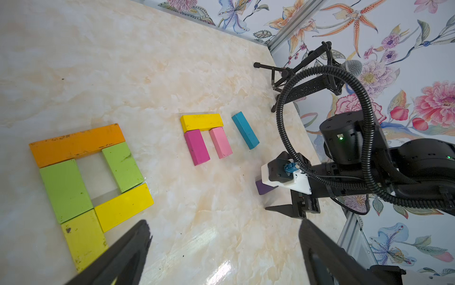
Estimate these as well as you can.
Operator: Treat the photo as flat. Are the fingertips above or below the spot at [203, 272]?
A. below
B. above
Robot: B. above
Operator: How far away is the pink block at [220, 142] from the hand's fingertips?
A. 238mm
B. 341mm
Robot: A. 238mm
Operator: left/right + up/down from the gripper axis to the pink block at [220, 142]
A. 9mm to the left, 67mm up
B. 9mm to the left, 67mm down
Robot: B. 9mm to the left, 67mm down
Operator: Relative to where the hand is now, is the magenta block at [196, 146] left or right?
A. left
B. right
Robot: A. left
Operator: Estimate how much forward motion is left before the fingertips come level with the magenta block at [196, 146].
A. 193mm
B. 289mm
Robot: A. 193mm
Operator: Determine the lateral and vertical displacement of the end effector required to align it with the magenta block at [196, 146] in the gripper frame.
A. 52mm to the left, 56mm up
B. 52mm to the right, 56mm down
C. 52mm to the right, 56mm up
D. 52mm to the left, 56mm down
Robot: D. 52mm to the left, 56mm down
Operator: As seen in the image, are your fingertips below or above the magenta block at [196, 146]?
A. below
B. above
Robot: A. below
